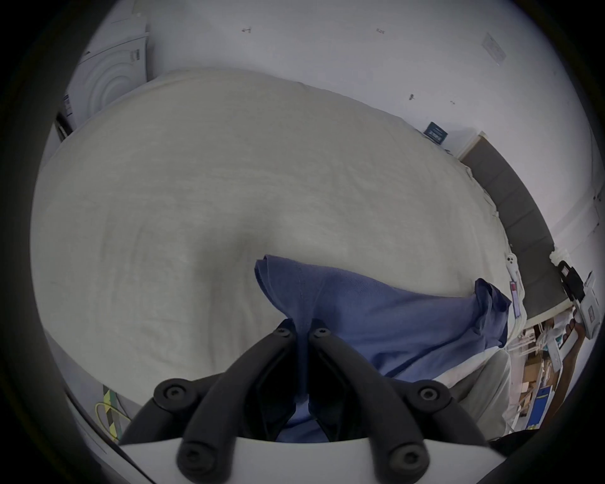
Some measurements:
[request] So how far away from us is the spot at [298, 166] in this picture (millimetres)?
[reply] 288
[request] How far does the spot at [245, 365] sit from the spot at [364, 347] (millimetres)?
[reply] 164
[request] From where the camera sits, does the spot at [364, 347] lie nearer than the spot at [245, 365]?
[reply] no
